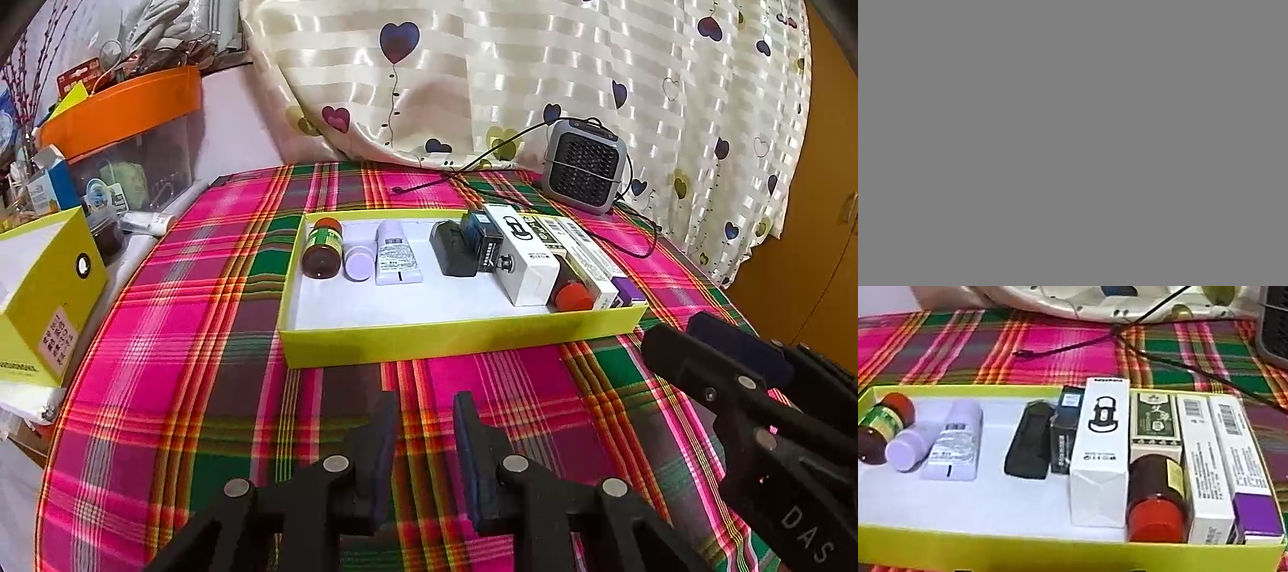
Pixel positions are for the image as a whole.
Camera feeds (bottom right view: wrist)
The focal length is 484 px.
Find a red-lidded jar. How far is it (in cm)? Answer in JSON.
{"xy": [1155, 504], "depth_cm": 24.3}
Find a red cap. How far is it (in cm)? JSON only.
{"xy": [898, 406], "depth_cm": 34.3}
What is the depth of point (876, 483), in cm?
31.2
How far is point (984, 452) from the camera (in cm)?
33.4
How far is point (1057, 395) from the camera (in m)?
0.345
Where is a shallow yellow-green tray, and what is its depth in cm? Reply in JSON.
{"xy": [1028, 547], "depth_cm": 22.8}
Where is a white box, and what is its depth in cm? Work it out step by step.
Pixel: (1103, 462)
Edge pixels: (1072, 456), (1128, 458)
Apparent span = √((1128 − 1072)² + (458 − 456)²) = 56 px
Physical span ≈ 2.9 cm
Depth = focal length × physical span ÷ apparent span = 484 × 2.9 ÷ 56 = 25.1 cm
